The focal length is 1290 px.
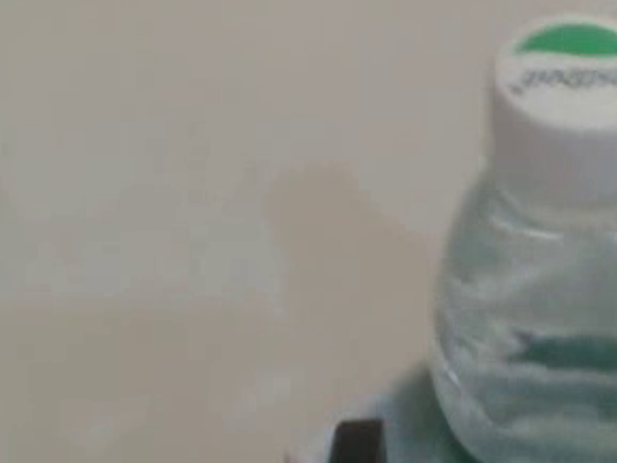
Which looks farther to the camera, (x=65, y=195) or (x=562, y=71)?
(x=65, y=195)

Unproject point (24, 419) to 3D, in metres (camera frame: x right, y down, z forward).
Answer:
(-0.088, 0.059, 0.416)

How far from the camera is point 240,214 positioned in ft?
1.530

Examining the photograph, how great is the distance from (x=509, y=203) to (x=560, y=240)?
1.2cm

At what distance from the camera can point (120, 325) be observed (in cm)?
43.8

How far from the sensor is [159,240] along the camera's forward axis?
0.461 metres

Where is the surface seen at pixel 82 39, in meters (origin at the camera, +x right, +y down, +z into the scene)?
(-0.092, -0.079, 0.538)

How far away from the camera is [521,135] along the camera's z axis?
0.717 feet

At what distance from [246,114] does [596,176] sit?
11.53 inches

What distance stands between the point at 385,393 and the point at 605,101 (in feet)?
0.390

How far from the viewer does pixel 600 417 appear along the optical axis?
0.257 meters

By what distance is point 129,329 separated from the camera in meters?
0.436

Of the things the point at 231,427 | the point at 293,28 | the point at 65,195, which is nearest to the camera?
the point at 231,427

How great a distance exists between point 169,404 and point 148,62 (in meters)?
0.167

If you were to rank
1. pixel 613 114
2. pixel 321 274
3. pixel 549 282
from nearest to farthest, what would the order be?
1. pixel 613 114
2. pixel 549 282
3. pixel 321 274

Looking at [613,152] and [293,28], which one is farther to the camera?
[293,28]

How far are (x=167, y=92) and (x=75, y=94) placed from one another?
0.036 meters

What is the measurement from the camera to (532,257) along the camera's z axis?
0.238 m

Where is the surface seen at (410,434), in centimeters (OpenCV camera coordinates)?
(2.6, 5.1, 32.3)

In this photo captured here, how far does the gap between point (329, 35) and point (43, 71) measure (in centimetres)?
11.4

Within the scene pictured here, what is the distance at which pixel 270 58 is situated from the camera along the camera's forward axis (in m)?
0.522

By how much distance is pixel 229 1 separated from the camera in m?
0.547
